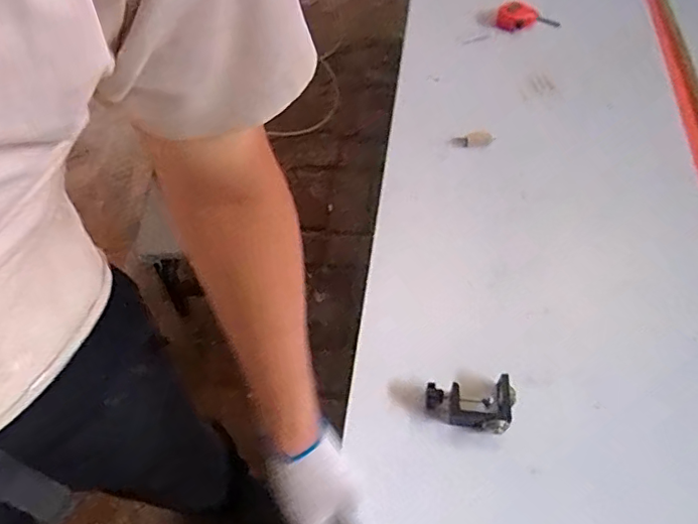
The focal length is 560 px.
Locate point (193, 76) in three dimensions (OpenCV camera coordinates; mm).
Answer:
(-76, -91, 275)

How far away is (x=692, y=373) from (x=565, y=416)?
233 mm

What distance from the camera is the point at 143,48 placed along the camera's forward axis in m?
0.24

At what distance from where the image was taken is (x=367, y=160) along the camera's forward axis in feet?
6.10

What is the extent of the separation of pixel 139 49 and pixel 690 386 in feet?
2.86

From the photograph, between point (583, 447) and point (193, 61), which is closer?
point (193, 61)

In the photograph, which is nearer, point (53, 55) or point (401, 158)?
point (53, 55)

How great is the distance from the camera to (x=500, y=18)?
1.48 m

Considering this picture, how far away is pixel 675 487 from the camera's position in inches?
33.95

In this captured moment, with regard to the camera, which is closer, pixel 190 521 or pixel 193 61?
pixel 193 61

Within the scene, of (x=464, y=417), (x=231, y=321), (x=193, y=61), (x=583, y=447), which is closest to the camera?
(x=193, y=61)

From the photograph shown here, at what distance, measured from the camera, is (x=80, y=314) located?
0.49 meters

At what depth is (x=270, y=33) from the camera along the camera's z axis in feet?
0.91

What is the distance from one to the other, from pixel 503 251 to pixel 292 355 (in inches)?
29.32

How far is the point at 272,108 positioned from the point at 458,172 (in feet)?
3.15

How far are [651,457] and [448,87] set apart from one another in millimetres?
904

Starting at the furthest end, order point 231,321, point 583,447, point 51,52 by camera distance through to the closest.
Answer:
point 583,447 > point 231,321 > point 51,52

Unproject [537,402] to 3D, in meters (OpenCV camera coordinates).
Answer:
(0.344, 0.256, 1.022)

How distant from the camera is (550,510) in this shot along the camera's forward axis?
80.7 cm

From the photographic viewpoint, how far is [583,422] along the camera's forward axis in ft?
3.15

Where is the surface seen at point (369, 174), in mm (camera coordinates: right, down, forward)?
(66, -284, 1824)

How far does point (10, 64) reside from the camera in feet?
0.62

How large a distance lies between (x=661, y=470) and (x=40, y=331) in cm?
89.4
